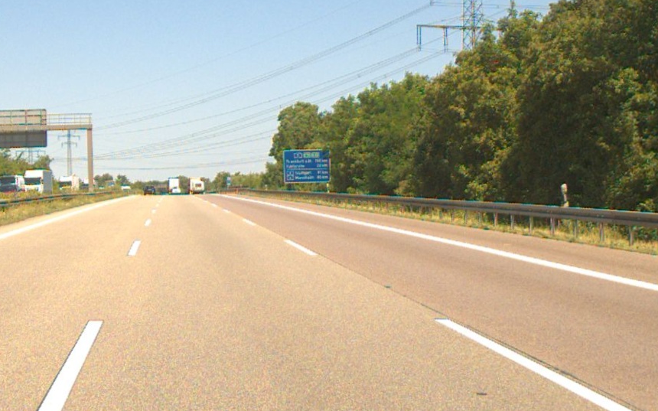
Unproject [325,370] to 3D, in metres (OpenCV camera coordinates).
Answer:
(-0.04, 1.27, 10.06)

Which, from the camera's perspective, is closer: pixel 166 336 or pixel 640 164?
pixel 166 336

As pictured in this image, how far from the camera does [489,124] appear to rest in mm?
61124

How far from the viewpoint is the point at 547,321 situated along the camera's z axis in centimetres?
1339

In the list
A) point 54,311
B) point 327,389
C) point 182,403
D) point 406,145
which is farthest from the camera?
point 406,145

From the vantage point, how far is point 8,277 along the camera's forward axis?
63.5 feet

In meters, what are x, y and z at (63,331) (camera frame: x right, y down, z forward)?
(-2.70, 1.22, 12.47)

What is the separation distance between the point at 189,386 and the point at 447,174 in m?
56.5

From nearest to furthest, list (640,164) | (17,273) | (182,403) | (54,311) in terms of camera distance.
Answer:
1. (182,403)
2. (54,311)
3. (17,273)
4. (640,164)

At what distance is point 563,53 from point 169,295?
33667mm

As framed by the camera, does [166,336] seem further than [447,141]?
No

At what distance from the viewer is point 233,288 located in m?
17.7

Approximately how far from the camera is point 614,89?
130 feet

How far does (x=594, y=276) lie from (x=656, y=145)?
14139 millimetres

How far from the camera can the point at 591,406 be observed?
844 centimetres

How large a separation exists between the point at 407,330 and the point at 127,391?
14.1ft

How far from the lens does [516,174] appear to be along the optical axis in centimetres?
5606

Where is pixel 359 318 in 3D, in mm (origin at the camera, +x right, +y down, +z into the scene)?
(330, 1187, 13700)

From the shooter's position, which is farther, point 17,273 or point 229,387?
point 17,273

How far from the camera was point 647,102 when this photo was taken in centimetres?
4003

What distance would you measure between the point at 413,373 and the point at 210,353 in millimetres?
2009

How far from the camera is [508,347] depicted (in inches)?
448

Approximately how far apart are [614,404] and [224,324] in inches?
215
